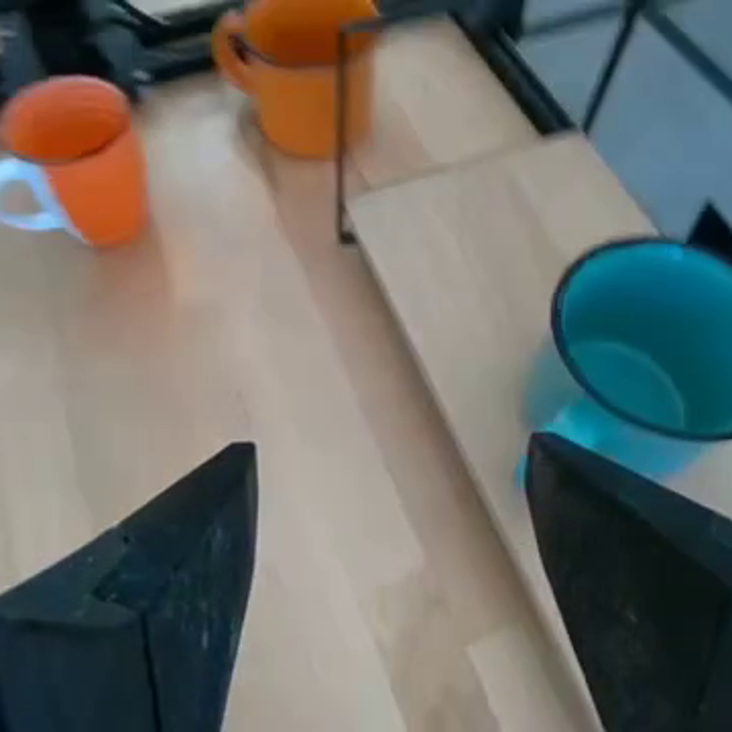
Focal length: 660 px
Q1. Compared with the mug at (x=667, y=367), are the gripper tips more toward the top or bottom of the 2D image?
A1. bottom

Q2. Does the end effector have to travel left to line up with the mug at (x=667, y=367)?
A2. no

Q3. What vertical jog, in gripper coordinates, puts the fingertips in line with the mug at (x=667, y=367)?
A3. 75 millimeters down

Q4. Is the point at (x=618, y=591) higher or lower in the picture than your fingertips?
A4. lower

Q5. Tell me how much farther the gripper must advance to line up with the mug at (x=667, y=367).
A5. 255 millimeters

